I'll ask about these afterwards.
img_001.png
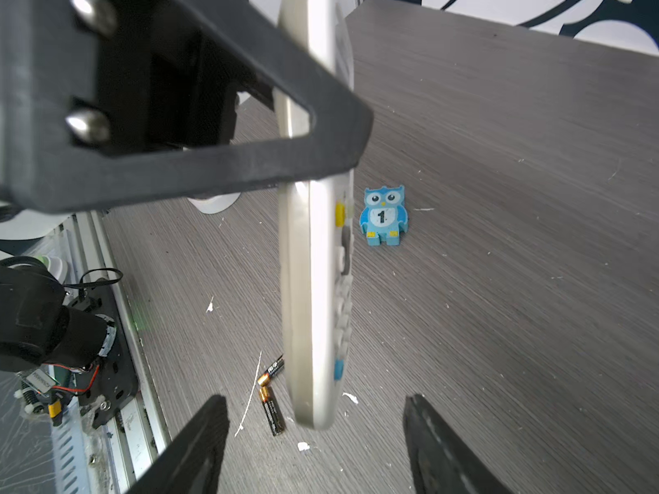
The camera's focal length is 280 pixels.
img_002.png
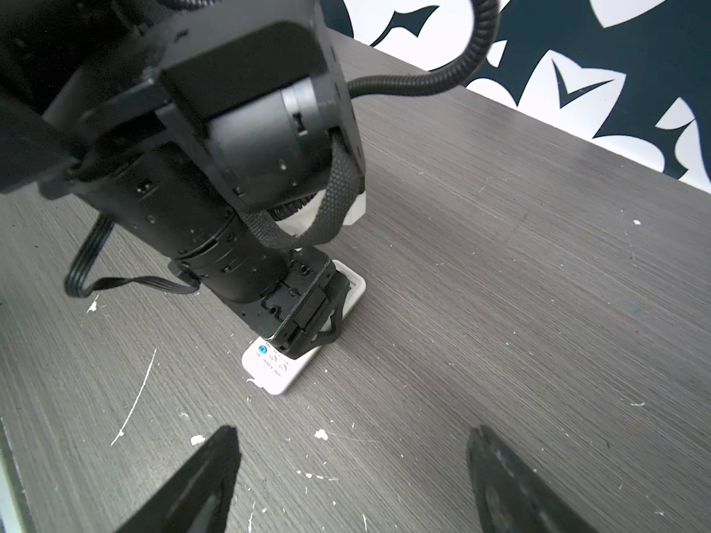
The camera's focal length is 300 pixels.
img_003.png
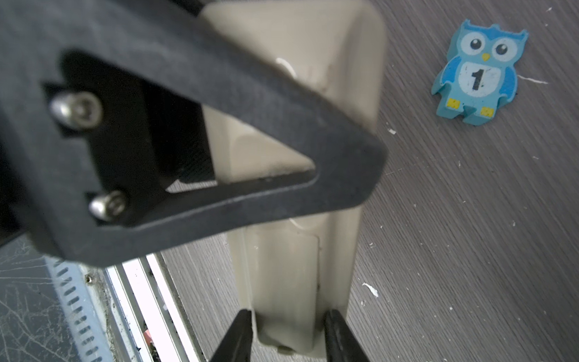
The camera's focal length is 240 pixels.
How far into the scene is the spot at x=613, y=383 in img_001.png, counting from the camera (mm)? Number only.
228
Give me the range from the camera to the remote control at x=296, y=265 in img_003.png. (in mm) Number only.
75
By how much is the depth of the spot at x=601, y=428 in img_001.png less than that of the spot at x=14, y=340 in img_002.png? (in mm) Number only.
90
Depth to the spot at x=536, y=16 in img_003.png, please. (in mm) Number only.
201
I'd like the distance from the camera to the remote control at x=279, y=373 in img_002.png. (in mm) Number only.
255
